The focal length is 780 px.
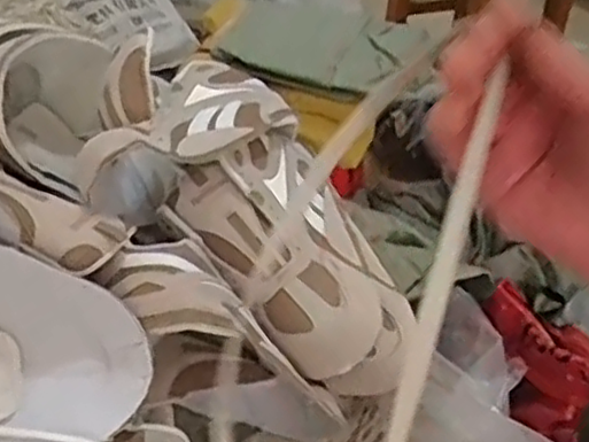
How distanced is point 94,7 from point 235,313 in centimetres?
90.3

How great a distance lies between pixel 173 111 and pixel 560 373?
1.397 feet

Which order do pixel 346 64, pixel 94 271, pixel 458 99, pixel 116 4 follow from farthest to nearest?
pixel 116 4 > pixel 346 64 > pixel 94 271 > pixel 458 99

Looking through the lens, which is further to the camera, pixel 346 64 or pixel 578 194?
pixel 346 64

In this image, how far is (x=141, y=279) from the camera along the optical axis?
0.568 m

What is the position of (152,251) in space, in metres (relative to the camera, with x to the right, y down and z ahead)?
(-0.109, 0.024, 0.595)

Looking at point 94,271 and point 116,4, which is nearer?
point 94,271

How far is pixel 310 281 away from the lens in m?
0.638

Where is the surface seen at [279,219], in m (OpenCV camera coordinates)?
(-0.013, -0.001, 0.666)

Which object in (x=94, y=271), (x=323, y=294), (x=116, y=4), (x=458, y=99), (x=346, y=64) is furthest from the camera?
(x=116, y=4)

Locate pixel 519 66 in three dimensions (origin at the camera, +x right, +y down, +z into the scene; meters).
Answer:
(0.083, -0.057, 0.291)

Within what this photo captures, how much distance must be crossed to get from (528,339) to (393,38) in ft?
1.692

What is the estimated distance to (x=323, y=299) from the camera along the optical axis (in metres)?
0.631

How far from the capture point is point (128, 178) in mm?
708

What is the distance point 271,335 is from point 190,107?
212 mm

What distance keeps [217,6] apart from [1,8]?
38.8cm

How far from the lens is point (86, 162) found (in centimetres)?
58.6

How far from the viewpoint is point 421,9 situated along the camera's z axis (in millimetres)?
1733

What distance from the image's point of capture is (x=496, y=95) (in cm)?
28.9

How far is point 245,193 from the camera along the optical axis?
668 mm

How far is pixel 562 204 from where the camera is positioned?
0.299 meters

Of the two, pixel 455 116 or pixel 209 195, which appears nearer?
pixel 455 116

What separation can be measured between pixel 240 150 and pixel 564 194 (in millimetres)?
421
